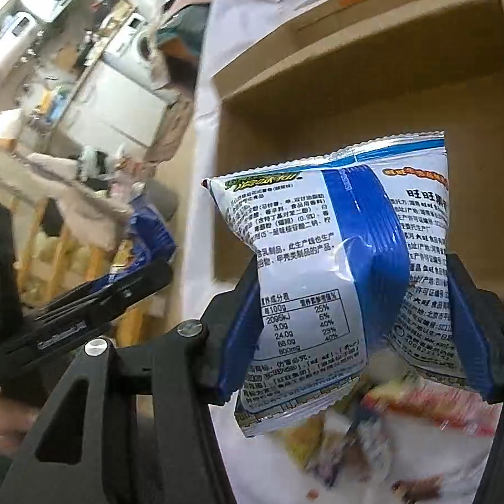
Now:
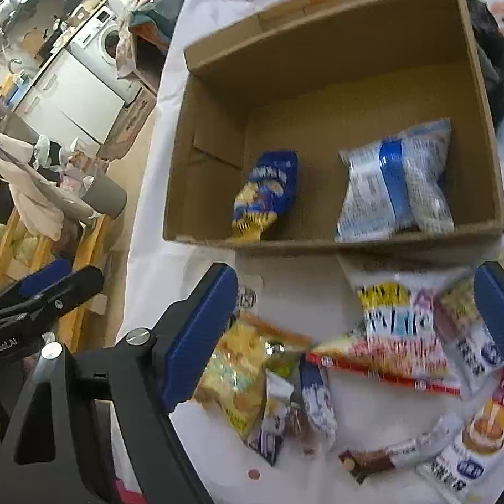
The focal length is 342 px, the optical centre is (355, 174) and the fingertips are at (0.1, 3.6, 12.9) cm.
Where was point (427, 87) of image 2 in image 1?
[478, 104]
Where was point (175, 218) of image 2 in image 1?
[222, 262]
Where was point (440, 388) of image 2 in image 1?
[488, 432]
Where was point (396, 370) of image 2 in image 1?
[447, 416]
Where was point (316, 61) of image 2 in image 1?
[354, 82]
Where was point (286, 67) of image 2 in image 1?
[322, 90]
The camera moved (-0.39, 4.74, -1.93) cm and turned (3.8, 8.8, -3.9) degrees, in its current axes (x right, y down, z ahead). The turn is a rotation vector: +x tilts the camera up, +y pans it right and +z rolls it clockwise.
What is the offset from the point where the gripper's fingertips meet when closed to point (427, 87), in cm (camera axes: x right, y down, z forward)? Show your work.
Match in image 1: (478, 104)
Lens distortion: small
Without the rotation = (478, 104) rotated by (-3.8, -8.8, 3.9) degrees = (424, 136)
Parallax in y = 136 - 87 = 49 px
Pixels from centre = 136 - 174 = -38 px
Depth = (focal length * move down - pixels from centre * move ahead) / parallax = (342 * 4.74 - (-38) * (-1.93)) / 49 = (1621.08 - 73.34) / 49 = 1547.74 / 49 = 31.6 cm
Right of the camera ~ 7.0 cm
Down from the camera ~ -8.4 cm
Offset = (right, down, depth) - fingertips = (7.0, -8.4, 31.6) - (0.1, 3.6, 12.9) = (6.9, -12.0, 18.7) cm
If I closed now, would that point be between the fingertips? no
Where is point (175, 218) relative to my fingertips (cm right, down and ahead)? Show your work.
Match in image 1: (222, 262)
Lens distortion: noticeable, but triangulation still works here
Without the rotation = (222, 262) rotated by (-3.8, -8.8, 3.9) degrees = (146, 283)
Parallax in y = 283 - 218 = 65 px
Pixels from centre = 283 - 174 = 109 px
Depth = (focal length * move down - pixels from centre * move ahead) / parallax = (342 * 4.74 - 109 * (-1.93)) / 65 = (1621.08 - (-210.37)) / 65 = 1831.45 / 65 = 28.2 cm
Right of the camera ~ -16.5 cm
Down from the camera ~ 4.0 cm
Offset = (right, down, depth) - fingertips = (-16.5, 4.0, 28.2) - (0.1, 3.6, 12.9) = (-16.6, 0.4, 15.3) cm
If I closed now, would that point be between the fingertips? no
